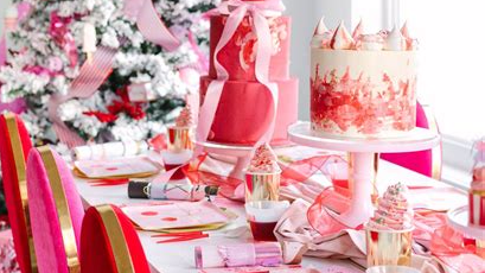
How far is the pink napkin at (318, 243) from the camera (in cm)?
151.2
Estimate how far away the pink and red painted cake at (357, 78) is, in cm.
161.3
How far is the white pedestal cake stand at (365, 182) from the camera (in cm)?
163.1
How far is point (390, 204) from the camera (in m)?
1.342
